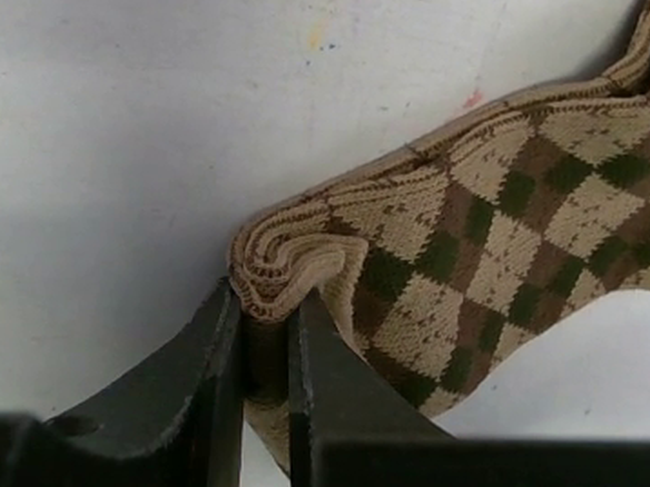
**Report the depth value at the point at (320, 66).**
5.6 in.

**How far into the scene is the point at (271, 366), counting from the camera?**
5.8 in.

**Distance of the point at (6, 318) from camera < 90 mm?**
Nope.

